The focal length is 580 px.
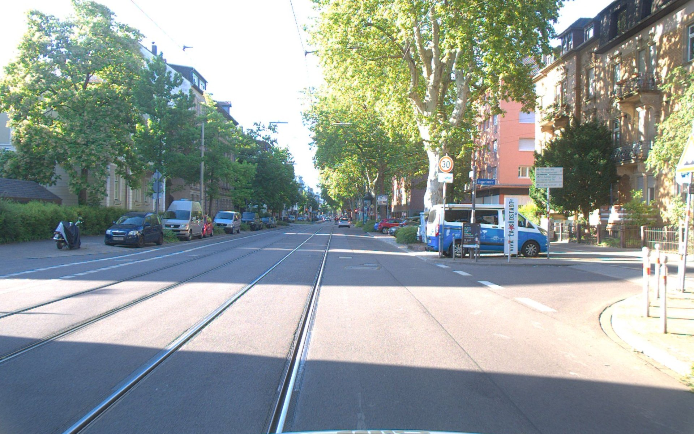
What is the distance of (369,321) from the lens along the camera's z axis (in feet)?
27.7

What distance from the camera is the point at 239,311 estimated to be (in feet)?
31.2

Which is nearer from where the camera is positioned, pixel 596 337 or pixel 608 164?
pixel 596 337

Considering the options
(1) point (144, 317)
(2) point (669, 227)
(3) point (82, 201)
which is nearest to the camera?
(1) point (144, 317)

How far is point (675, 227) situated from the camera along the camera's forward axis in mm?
25534

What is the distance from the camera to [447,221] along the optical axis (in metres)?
23.0

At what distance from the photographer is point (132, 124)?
124ft

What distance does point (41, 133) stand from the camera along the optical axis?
103 ft

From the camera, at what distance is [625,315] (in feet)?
29.0

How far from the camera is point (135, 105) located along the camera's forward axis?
33473mm

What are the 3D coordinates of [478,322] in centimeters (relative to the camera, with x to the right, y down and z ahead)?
(183, 151, 848)

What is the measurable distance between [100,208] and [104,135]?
187 inches

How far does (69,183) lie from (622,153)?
31332mm

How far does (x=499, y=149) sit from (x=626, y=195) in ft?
90.8

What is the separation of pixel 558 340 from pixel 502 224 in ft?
53.7

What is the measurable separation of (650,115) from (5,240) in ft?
109

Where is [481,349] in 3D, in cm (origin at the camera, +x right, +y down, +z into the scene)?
(150, 151, 681)

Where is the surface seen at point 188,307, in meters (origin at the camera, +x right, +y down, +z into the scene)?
(-2.70, 1.48, 9.61)

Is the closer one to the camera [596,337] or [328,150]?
[596,337]

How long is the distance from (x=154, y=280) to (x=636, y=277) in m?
11.8

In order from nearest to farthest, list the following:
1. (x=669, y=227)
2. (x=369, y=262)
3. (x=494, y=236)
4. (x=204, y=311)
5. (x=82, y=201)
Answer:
(x=204, y=311) < (x=369, y=262) < (x=494, y=236) < (x=669, y=227) < (x=82, y=201)

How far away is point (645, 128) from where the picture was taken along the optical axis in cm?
3306

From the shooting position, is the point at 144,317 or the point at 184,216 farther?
the point at 184,216
